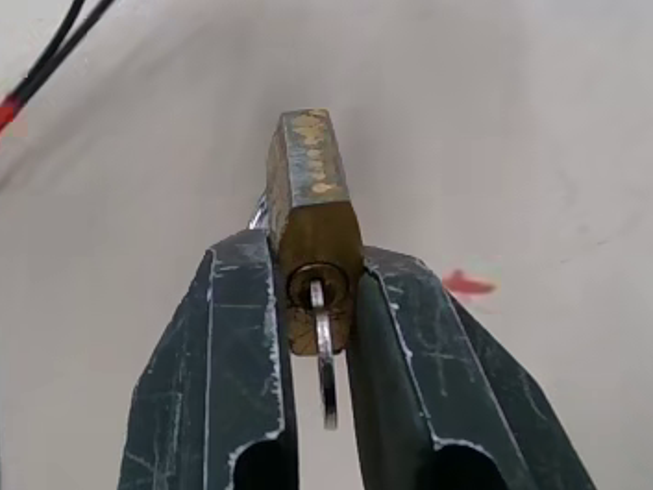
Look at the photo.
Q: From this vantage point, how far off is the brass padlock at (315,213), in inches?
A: I'd estimate 3.4 in.
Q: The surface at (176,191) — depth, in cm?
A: 29.3 cm from the camera.
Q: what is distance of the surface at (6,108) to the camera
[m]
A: It's roughly 0.363 m from the lens.
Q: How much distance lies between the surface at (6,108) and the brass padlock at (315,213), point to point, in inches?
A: roughly 12.9 in
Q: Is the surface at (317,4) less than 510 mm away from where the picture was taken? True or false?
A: True.
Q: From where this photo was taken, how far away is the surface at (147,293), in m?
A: Somewhere near 0.267 m.
